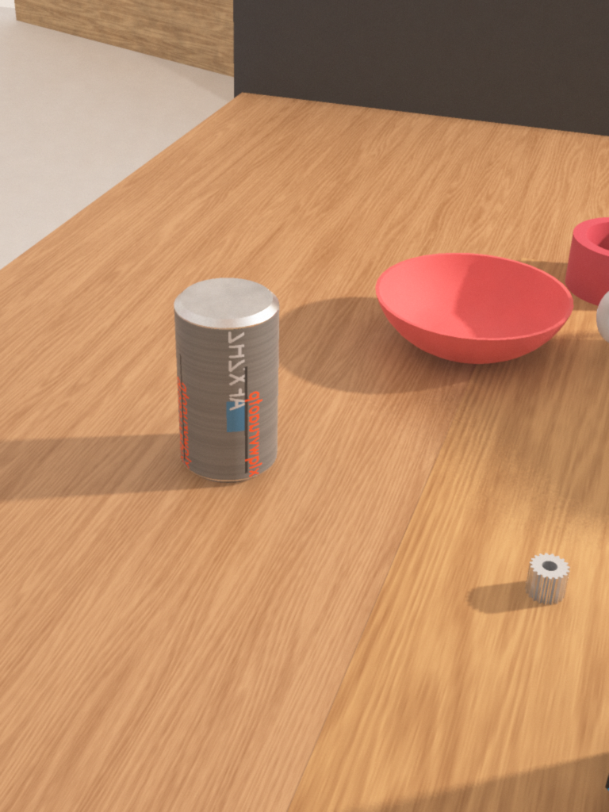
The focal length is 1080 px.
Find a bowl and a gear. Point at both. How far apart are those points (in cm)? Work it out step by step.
Bowl: at (473, 305), depth ≈ 92.7 cm
Gear: at (547, 579), depth ≈ 61.4 cm
Difference across the image ≈ 18.5 cm
Depth difference = 92.7 - 61.4 = 31.3 cm
Distance = sqrt(difference across the image^2 + depth difference^2) = sqrt(18.5^2 + 31.3^2) = 36.4 cm
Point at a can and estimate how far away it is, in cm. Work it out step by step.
Pixel: (227, 378)
Edge pixels: (226, 277), (226, 482)
Span in the image = 482 - 277 = 205 px
Real span ≈ 13.4 cm
Depth = focal length * real span / span in the image = 1080 * 13.4 / 205 = 70.6 cm
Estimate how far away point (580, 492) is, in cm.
71.7
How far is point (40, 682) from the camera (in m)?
0.563
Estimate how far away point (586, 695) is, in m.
0.565
